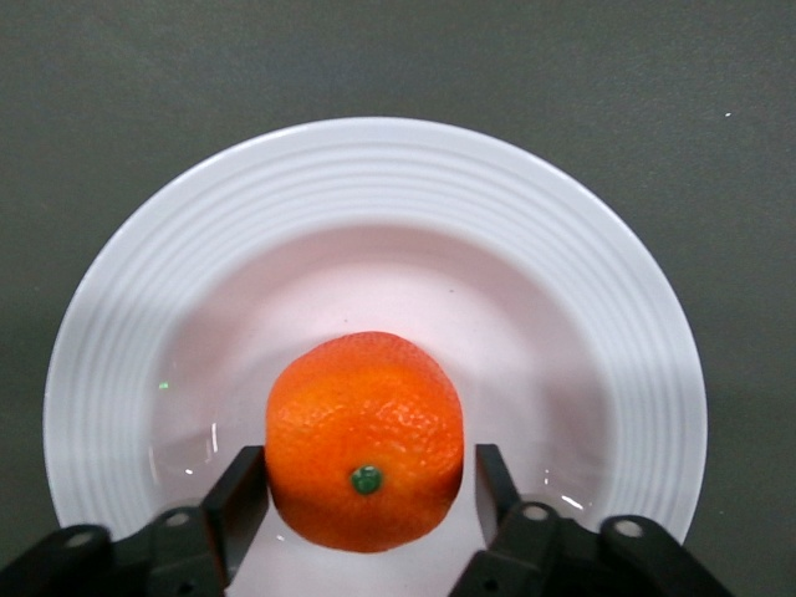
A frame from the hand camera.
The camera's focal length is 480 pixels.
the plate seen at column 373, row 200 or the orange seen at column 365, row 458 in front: The orange
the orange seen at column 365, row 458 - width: 2.2 in
